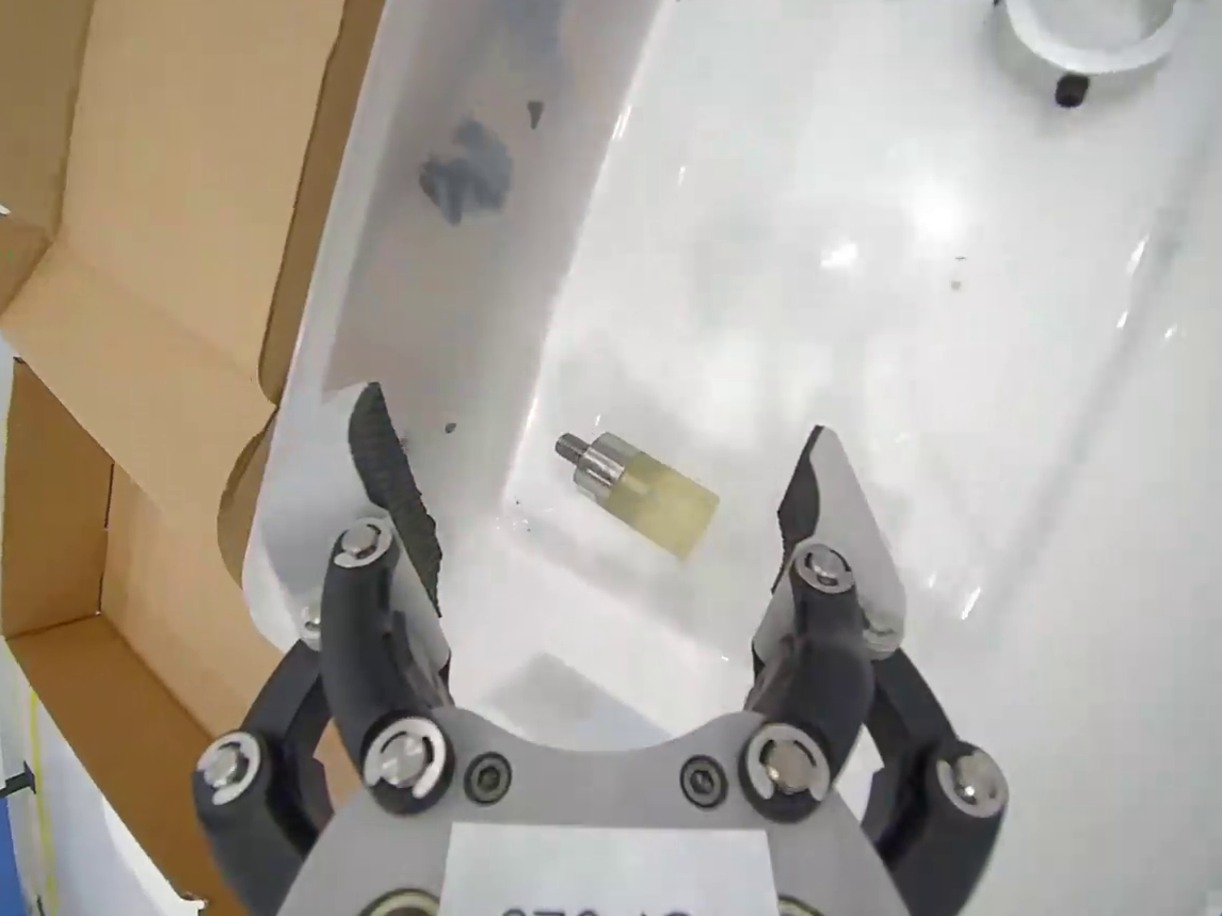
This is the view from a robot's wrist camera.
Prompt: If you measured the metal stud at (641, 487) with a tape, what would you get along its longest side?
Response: 0.064 metres

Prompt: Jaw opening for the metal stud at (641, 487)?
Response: 0.025 metres

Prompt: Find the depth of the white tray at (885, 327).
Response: 0.159 metres

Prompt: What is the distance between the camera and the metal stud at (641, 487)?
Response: 0.183 metres

